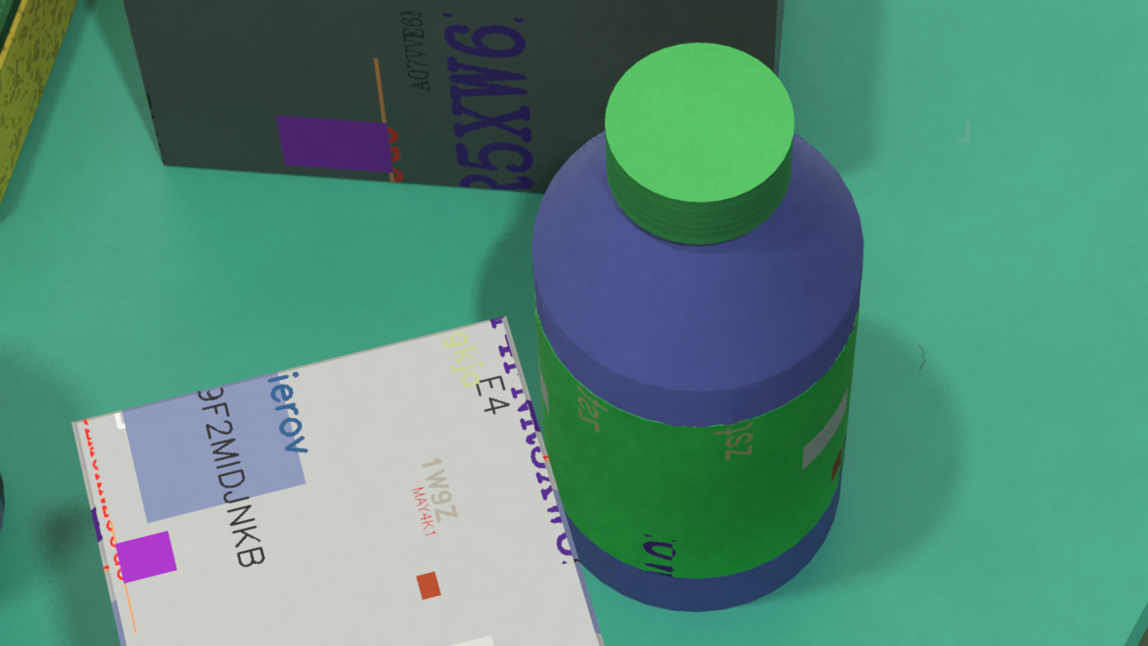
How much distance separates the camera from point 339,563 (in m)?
0.450

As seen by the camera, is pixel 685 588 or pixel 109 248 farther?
pixel 109 248

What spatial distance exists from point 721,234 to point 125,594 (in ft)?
0.423

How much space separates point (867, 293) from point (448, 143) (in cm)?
8.8

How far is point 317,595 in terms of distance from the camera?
448 mm

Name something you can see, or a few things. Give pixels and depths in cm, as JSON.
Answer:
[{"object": "bottle", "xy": [697, 334], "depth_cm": 54.6}]

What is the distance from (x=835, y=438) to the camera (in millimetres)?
598

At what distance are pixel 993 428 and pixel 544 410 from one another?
0.095 m

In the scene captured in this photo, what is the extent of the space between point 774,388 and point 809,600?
83 mm

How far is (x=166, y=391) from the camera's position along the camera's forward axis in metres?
0.653

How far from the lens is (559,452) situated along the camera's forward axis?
602mm

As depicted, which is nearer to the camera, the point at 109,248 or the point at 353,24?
the point at 353,24

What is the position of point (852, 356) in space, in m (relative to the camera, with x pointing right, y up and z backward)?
(0.048, -0.006, -0.584)

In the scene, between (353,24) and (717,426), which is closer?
(717,426)

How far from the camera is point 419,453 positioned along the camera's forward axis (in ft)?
1.504

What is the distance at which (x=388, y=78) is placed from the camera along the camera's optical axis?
64.2 cm

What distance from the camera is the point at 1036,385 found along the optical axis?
64.9cm

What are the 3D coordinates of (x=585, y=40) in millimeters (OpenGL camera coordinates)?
(2, 52, -624)
